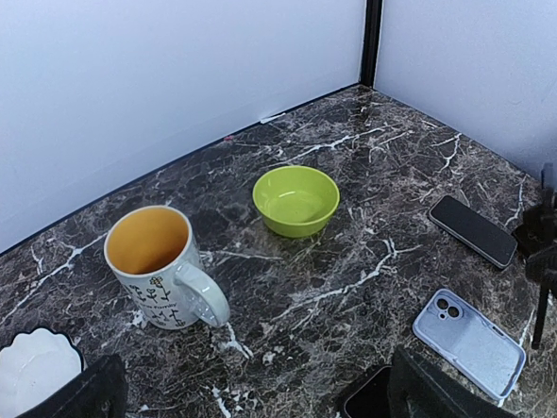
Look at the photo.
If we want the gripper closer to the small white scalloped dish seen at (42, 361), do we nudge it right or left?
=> Left
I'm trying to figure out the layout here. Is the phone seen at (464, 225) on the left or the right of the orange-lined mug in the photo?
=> Right
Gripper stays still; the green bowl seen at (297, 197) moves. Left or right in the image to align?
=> Left
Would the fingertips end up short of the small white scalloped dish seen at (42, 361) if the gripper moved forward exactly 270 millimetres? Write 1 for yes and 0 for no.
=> 0
